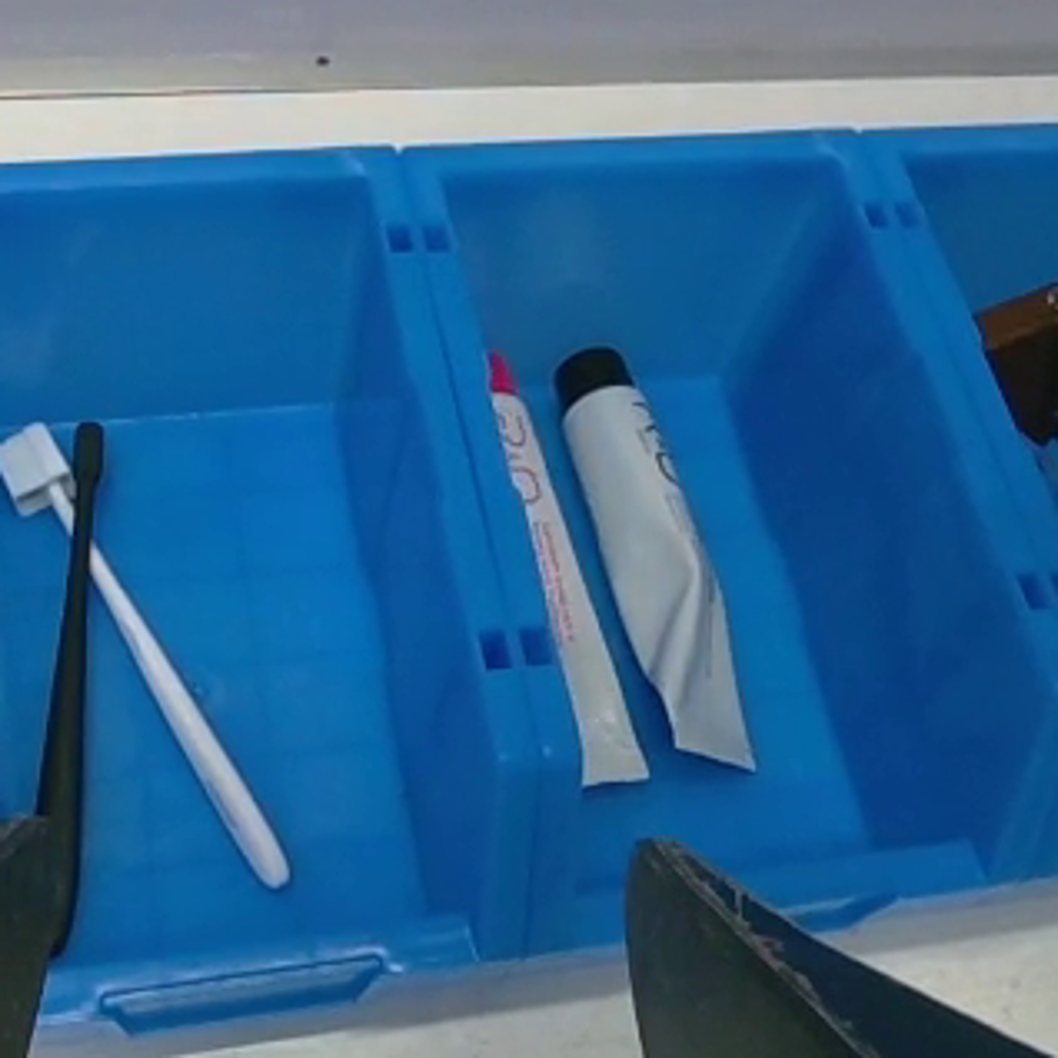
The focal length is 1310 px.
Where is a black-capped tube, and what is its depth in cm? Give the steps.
Location: (653, 547)
Edges: (575, 354), (731, 768)
Size in the image = √((731 - 575)² + (768 - 354)²) = 442 px
Actual size ≈ 15.9 cm
Distance = focal length × actual size / size in the image = 1310 × 15.9 / 442 = 47.1 cm
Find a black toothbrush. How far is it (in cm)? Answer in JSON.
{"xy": [71, 613], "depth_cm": 41.9}
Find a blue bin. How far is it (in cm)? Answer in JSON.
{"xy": [470, 680], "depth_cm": 32.9}
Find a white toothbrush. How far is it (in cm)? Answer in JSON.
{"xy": [171, 697], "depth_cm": 41.2}
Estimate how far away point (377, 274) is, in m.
0.383
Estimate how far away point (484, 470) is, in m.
0.345
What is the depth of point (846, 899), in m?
0.372
